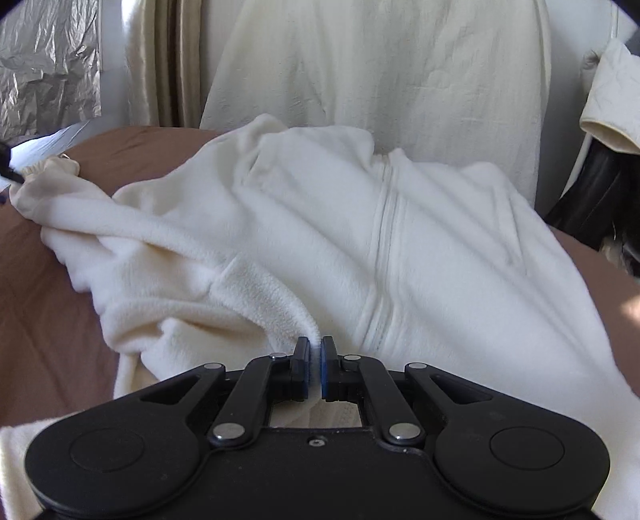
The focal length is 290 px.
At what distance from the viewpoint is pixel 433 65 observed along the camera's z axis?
1.630 ft

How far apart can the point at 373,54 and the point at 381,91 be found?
8.8cm

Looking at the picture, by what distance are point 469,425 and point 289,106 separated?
753 mm

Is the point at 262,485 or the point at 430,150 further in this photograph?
the point at 430,150

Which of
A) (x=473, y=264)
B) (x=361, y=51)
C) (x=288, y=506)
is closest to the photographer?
(x=288, y=506)

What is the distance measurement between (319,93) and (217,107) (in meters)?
0.321

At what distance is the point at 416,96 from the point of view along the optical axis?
0.548 metres

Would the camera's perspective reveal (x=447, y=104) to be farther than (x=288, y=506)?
Yes

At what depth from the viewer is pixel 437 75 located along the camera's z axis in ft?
1.663

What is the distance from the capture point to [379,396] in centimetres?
7.6

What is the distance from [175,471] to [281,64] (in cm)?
78.1

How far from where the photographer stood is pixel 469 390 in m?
0.077

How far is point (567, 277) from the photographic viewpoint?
10.16 inches

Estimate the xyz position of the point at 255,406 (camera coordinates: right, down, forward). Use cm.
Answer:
(-1.4, 2.9, 6.9)

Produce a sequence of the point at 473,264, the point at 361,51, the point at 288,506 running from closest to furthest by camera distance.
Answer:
the point at 288,506 < the point at 473,264 < the point at 361,51

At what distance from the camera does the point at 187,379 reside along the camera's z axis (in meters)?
0.083

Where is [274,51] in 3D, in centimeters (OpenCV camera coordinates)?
(-9.4, -55.2, 58.4)

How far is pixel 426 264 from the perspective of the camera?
26.2 cm

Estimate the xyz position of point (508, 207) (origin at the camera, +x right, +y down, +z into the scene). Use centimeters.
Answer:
(24.9, -9.7, 33.2)

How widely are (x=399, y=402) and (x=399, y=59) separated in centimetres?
68.1

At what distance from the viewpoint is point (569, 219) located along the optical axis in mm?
598

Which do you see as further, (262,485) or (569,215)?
(569,215)
